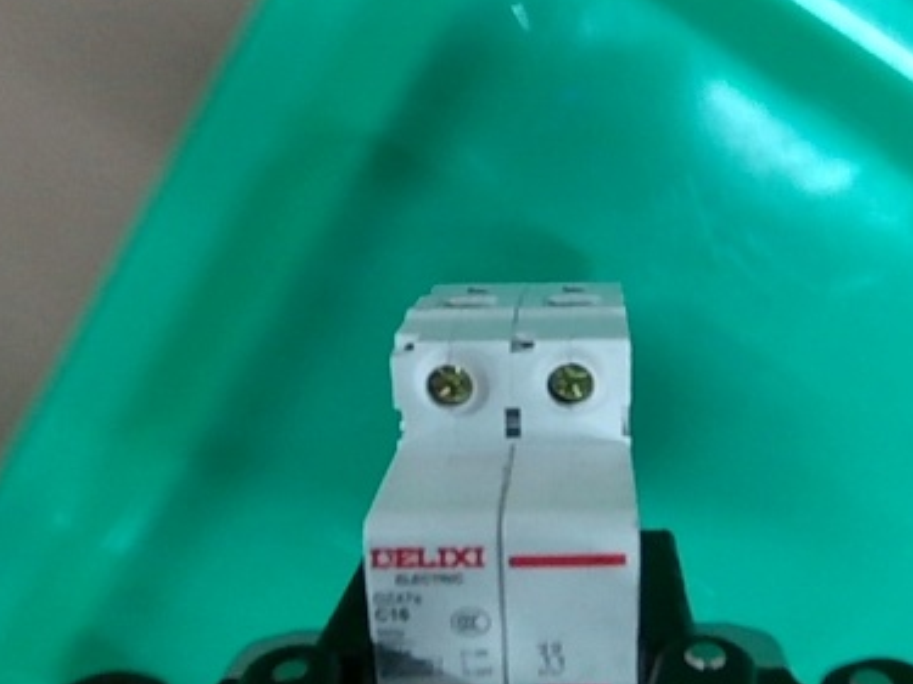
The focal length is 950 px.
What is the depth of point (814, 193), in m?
0.192
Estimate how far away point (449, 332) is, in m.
0.154
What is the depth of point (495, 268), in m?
0.198
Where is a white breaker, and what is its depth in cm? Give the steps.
Pixel: (505, 546)
Edge pixels: (366, 541), (639, 541)
Size in pixels = 639 − 366 = 273 px
Physical size ≈ 3.8 cm
Depth = focal length × physical size / size in pixels = 950 × 3.8 / 273 = 13.2 cm
